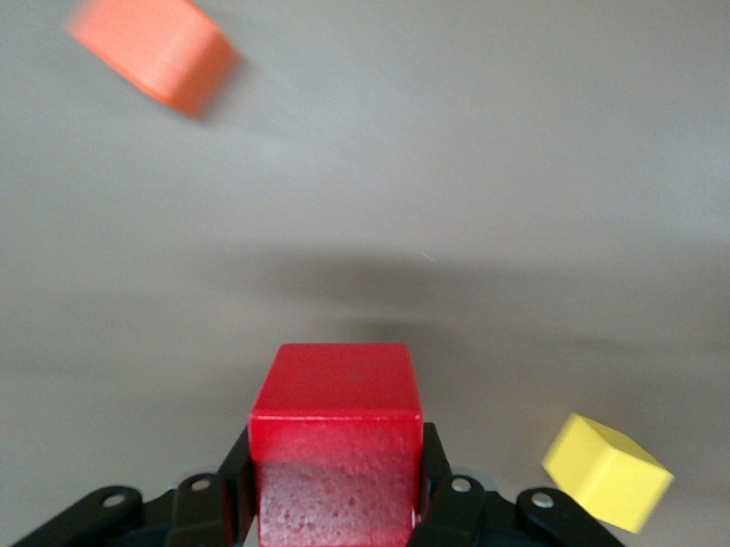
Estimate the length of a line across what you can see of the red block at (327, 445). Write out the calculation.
Physical size ≈ 5.0 cm
Edge pixels: (250, 445), (421, 445)
Size in pixels = 421 - 250 = 171 px
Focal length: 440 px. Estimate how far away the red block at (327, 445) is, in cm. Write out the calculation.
Distance from the camera = focal length × physical size / size in pixels = 440 × 5.0 / 171 = 12.9 cm
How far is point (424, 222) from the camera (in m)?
0.292
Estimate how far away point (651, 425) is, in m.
0.334
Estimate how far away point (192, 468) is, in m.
0.321
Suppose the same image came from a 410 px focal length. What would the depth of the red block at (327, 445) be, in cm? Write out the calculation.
Distance from the camera = focal length × physical size / size in pixels = 410 × 5.0 / 171 = 12.0 cm
